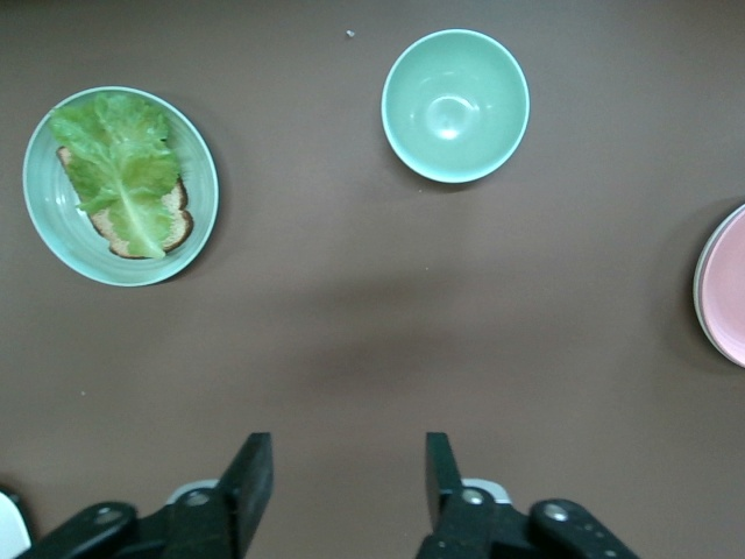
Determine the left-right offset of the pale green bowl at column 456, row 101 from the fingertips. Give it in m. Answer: Roughly 0.09 m right.
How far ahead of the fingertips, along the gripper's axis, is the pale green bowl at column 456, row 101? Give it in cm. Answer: Around 30 cm to go.
